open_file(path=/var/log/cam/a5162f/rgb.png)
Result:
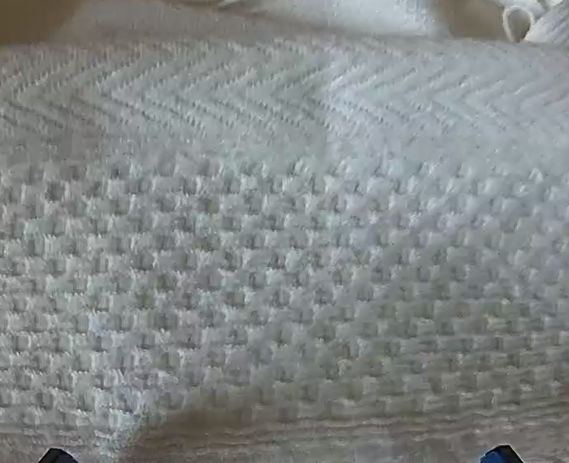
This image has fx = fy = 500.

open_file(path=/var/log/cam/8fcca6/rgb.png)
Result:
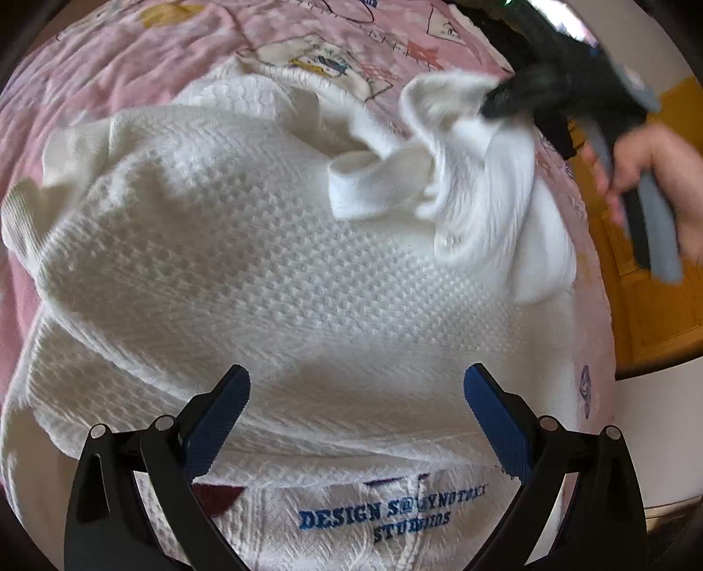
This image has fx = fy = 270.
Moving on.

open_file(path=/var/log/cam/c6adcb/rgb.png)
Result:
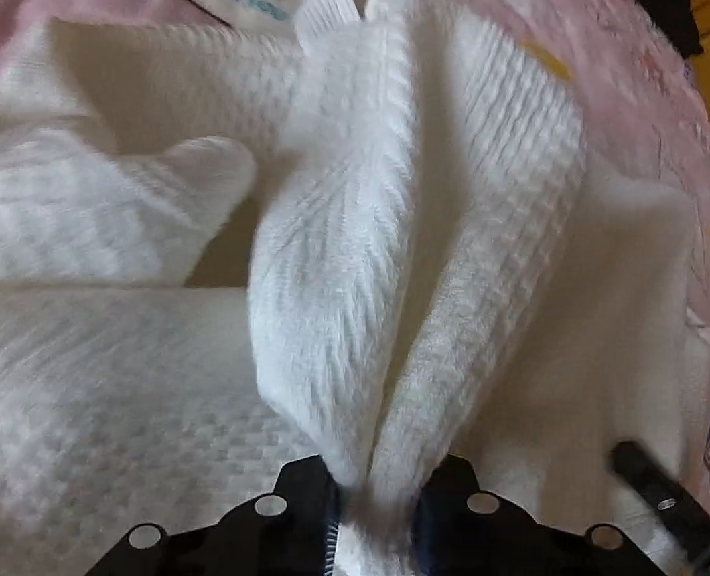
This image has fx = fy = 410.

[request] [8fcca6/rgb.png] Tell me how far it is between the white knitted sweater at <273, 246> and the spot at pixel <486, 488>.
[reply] 28.6 centimeters
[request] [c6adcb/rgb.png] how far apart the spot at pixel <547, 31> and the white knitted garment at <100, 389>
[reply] 44.5 centimeters
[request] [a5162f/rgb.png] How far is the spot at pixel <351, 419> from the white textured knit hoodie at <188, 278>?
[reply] 5.6 centimeters
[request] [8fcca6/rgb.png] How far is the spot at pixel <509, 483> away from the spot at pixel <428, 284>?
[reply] 25.1 centimeters
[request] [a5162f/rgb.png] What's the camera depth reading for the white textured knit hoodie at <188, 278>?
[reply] 12.2 centimeters
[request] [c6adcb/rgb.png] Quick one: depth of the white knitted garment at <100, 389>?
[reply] 9.9 centimeters
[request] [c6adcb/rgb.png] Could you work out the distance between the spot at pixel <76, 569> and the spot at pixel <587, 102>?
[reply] 46.7 centimeters
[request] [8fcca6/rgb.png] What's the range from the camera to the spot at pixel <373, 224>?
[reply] 17.9 centimeters
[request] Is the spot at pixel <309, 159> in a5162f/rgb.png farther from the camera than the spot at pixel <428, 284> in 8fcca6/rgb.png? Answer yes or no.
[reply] No
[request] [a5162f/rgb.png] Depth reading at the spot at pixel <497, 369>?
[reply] 13.2 centimeters
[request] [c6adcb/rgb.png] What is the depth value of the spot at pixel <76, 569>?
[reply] 7.9 centimeters
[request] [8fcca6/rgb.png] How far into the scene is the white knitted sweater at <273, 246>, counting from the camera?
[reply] 14.3 centimeters
